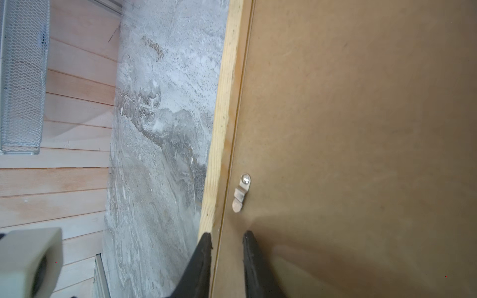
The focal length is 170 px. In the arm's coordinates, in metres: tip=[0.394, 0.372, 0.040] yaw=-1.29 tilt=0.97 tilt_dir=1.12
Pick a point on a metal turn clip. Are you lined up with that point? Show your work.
Metal turn clip: at (240, 193)
Where the gripper would land, going straight down: (239, 235)
Gap right in the picture ≈ 0.002 m
Gap up in the picture ≈ 0.024 m
Picture right, in the arm's axes = (cos(yaw), sin(yaw)) = (cos(-1.29), sin(-1.29)) = (0.277, -0.961)
Picture up, in the arm's axes = (-sin(yaw), cos(yaw)) = (0.961, 0.277)
Move = gap right * picture right + gap up * picture up = 0.002 * (0.277, -0.961) + 0.024 * (0.961, 0.277) = (0.024, 0.005) m
Goal = tip + move = (0.394, 0.372) + (0.024, 0.005) = (0.418, 0.377) m
Distance to move = sqrt(0.024^2 + 0.005^2) = 0.025 m
Lined up (within 0.02 m)? 0.025 >= 0.02, so no
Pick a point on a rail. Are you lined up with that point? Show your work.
Rail: at (221, 103)
Where the gripper would land, going straight down: (239, 235)
Gap right in the picture ≈ -0.008 m
Gap up in the picture ≈ 0.079 m
Picture right, in the arm's axes = (cos(yaw), sin(yaw)) = (cos(-1.29), sin(-1.29)) = (0.277, -0.961)
Picture up, in the arm's axes = (-sin(yaw), cos(yaw)) = (0.961, 0.277)
Move = gap right * picture right + gap up * picture up = -0.008 * (0.277, -0.961) + 0.079 * (0.961, 0.277) = (0.074, 0.030) m
Goal = tip + move = (0.394, 0.372) + (0.074, 0.030) = (0.468, 0.402) m
Distance to move = sqrt(0.074^2 + 0.030^2) = 0.080 m
Lined up (within 0.02 m)? 0.080 >= 0.02, so no
